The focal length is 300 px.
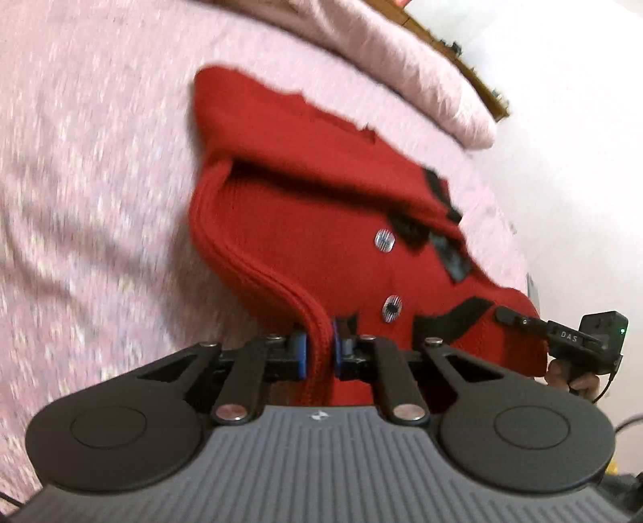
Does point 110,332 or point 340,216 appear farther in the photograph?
point 340,216

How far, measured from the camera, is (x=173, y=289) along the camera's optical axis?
17.0 centimetres

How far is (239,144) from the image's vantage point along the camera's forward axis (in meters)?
0.217

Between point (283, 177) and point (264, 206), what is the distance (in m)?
0.035

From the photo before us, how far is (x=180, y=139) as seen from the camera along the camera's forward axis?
0.226m

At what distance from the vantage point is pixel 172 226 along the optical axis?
0.186 metres

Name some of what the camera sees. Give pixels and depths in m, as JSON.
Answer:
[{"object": "pink bedspread", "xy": [101, 181], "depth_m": 0.162}]

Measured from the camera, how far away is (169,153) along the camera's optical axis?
8.35 inches

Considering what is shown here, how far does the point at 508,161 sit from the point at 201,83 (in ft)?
7.482

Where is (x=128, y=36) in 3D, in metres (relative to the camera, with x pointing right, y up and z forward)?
(-0.255, 0.287, 0.254)

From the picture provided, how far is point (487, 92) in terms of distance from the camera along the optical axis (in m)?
1.805

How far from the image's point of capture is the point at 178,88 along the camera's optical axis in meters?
0.259

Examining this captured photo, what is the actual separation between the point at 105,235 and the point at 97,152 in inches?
2.89

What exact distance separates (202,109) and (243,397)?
256mm

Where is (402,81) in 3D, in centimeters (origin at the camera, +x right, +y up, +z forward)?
(22.7, 48.4, 72.7)

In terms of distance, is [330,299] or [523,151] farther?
[523,151]

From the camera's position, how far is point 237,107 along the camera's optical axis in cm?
24.7

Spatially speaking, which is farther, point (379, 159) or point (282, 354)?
point (379, 159)
